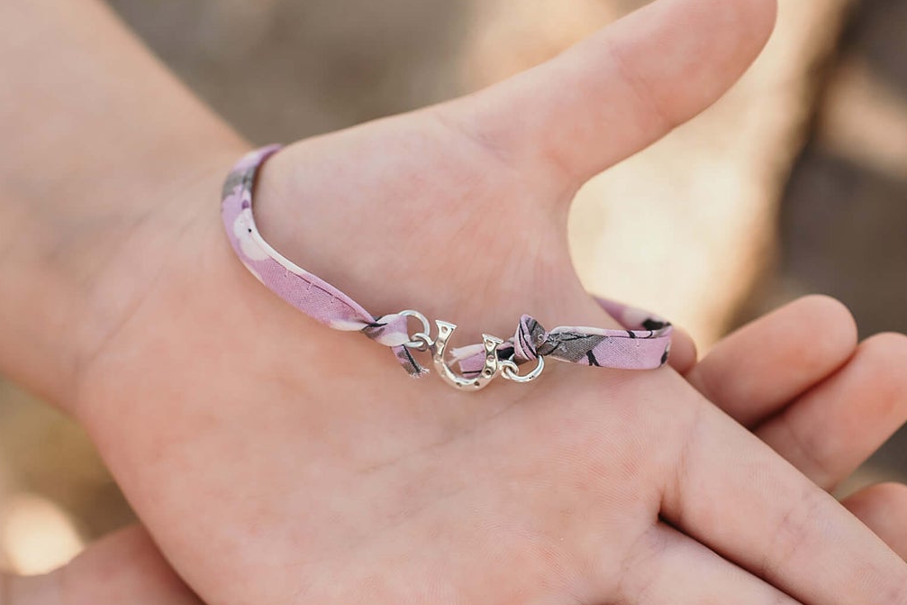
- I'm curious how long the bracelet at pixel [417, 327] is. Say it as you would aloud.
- Six centimetres.
